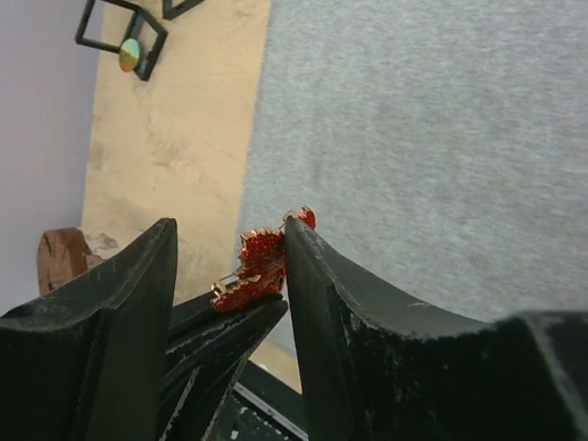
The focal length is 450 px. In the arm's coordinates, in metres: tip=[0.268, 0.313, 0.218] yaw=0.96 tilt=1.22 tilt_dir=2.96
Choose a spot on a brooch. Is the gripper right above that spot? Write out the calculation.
Brooch: at (258, 261)
Where the gripper would land: (471, 233)
Gap right in the image: about 0.003 m
Gap up in the image: about -0.011 m
Image right, in the arm's axes = (cos(yaw), sin(yaw)) = (cos(0.96), sin(0.96)) = (0.574, 0.819)
Image up, in the arm's axes = (-sin(yaw), cos(yaw)) = (-0.819, 0.574)
Move = gap right * image right + gap up * image up = 0.003 * (0.574, 0.819) + (-0.011) * (-0.819, 0.574) = (0.011, -0.004) m
Goal = tip + move = (0.268, 0.313) + (0.011, -0.004) = (0.279, 0.309) m
Length of the move = sqrt(0.011^2 + (-0.004)^2) = 0.012 m
Lined up (within 0.02 m)? 0.012 < 0.02, so yes
